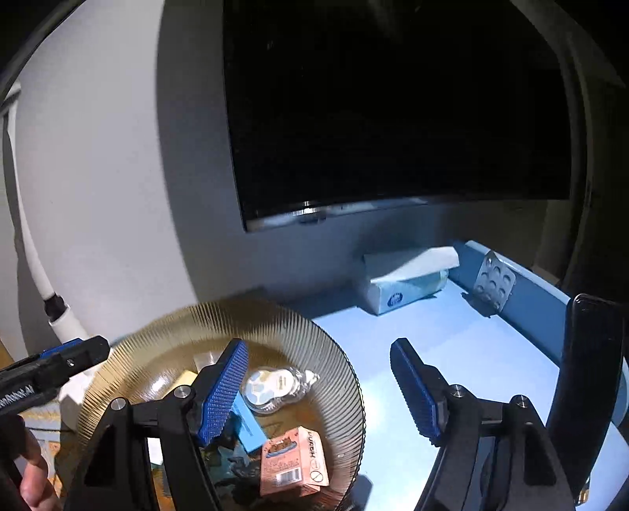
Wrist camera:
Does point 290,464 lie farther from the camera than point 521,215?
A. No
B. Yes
A
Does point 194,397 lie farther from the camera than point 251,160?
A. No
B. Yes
A
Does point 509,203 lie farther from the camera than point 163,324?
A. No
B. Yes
B
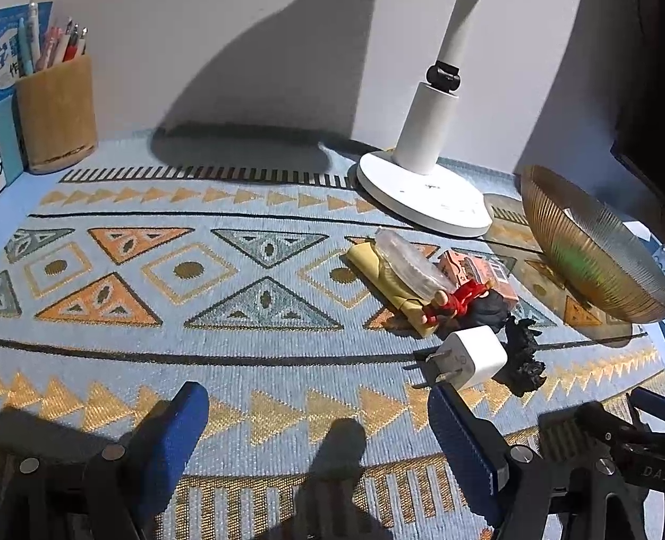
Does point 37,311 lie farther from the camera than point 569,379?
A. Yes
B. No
B
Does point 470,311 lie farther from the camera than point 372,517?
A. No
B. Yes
B
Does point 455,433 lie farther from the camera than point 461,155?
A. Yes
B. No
B
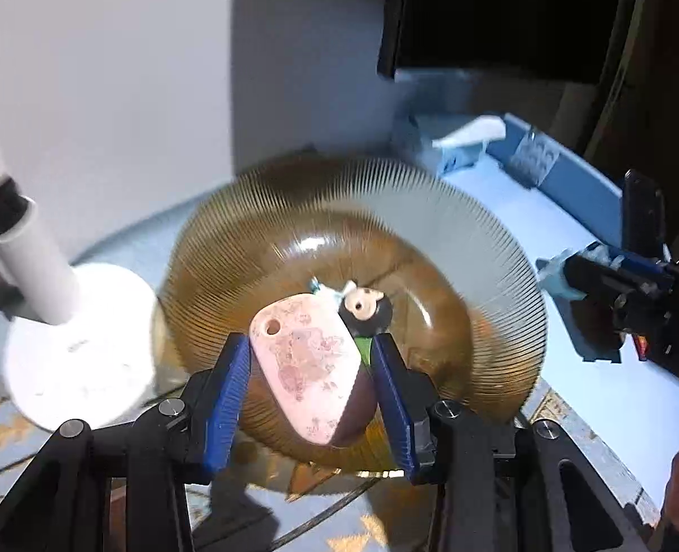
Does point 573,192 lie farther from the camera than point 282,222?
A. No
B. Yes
B
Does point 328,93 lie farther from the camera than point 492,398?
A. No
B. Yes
B
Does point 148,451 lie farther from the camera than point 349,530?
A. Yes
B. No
B
